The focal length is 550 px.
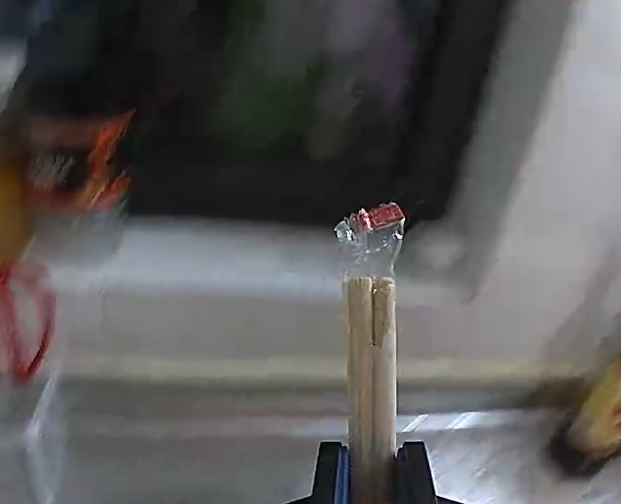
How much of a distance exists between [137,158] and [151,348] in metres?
0.16

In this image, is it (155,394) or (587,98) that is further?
(155,394)

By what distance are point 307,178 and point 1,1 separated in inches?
12.80

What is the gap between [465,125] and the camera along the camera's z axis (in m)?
0.46

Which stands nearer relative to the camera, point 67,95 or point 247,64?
point 67,95

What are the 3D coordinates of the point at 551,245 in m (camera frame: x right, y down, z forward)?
(0.201, -0.009, 0.427)

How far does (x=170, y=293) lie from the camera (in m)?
0.39

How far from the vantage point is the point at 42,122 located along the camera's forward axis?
32.3 cm

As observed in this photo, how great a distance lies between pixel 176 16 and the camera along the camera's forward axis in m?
0.42

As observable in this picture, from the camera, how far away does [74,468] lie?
0.36 metres

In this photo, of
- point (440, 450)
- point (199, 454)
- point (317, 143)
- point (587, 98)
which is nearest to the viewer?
point (587, 98)

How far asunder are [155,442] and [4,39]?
36.0 centimetres

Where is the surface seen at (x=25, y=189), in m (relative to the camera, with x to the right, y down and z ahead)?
(-0.205, -0.049, 0.352)

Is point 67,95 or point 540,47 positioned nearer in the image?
point 67,95

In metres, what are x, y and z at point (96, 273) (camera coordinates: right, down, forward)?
(-0.160, 0.013, 0.384)

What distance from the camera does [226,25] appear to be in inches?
17.02

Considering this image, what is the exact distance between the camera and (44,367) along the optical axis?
33.5 centimetres

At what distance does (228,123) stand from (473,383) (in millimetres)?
326

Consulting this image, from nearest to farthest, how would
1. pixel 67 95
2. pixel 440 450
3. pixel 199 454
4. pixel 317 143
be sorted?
pixel 67 95, pixel 199 454, pixel 440 450, pixel 317 143

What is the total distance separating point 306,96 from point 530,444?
15.20 inches

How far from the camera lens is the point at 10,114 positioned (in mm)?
324

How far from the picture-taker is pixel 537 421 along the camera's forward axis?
1.620 ft

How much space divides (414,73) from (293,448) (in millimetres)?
343
